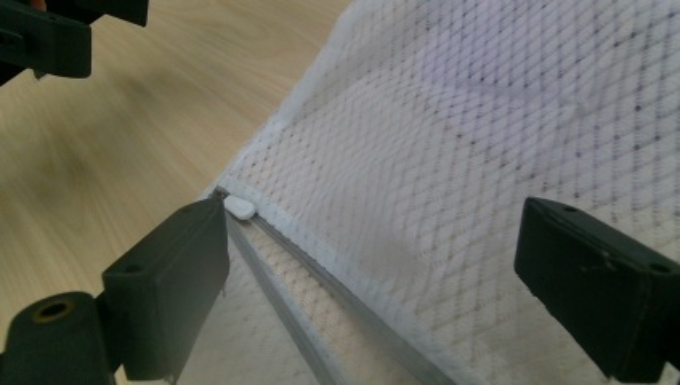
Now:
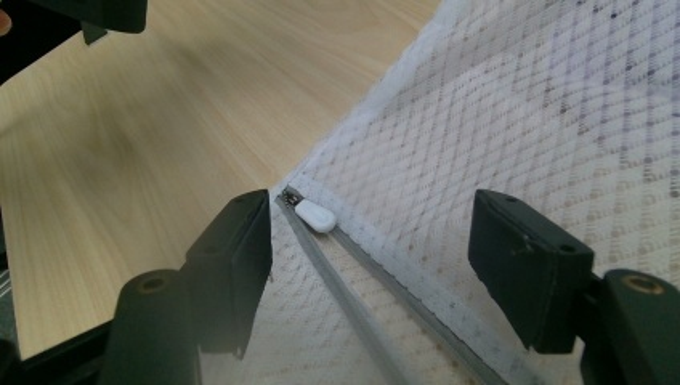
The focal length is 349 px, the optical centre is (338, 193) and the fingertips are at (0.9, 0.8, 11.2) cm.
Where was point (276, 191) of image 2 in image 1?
[208, 191]
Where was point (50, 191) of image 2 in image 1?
[7, 213]
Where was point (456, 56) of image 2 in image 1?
[343, 73]
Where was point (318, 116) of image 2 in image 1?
[243, 127]
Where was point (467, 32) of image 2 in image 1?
[349, 54]
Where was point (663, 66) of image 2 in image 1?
[489, 74]
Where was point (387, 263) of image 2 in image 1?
[299, 242]
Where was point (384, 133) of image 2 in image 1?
[294, 137]
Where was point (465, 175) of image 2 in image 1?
[353, 165]
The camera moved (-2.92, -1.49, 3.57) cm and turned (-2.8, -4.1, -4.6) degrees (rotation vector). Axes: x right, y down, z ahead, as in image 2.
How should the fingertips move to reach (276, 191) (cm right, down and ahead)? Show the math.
Same point in image 1: (208, 191)
Lens distortion: small
Without the rotation = (208, 191) rotated by (2.8, 4.1, 4.6) degrees = (237, 165)
Shift in x = 237 - 276 = -39 px
Pixels from centre = 237 - 338 = -101 px
Depth = (focal length * move right - pixels from centre * move ahead) / shift = (349 * (-2.92) - (-101) * 3.57) / (-39) = (-1019.08 - (-360.57)) / (-39) = -658.51 / (-39) = 16.9 cm
Right of the camera = (x - centre x) * depth / focal length = (276 - 338) * 16.9 / 349 = -3.0 cm
Down from the camera = (y - centre y) * depth / focal length = (191 - 193) * 16.9 / 349 = -0.1 cm
From the fingertips = (right, down, depth) - fingertips = (-3.0, -0.1, 16.9) - (0.9, 0.8, 11.2) = (-3.9, -0.9, 5.7) cm
Would closing now pinch that exact spot? no
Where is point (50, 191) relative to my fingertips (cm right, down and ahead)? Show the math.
Same point in image 1: (7, 213)
Lens distortion: small
Without the rotation = (7, 213) rotated by (2.8, 4.1, 4.6) degrees = (52, 171)
Shift in y = 171 - 191 = -20 px
Pixels from centre = 171 - 193 = -22 px
Depth = (focal length * move down - pixels from centre * move ahead) / shift = (349 * (-1.49) - (-22) * 3.57) / (-20) = (-520.01 - (-78.54)) / (-20) = -441.47 / (-20) = 22.1 cm
Right of the camera: about -18.4 cm
Down from the camera: about -0.1 cm
From the fingertips = (right, down, depth) - fingertips = (-18.4, -0.1, 22.1) - (0.9, 0.8, 11.2) = (-19.3, -0.9, 10.9) cm
Would closing now pinch that exact spot? no
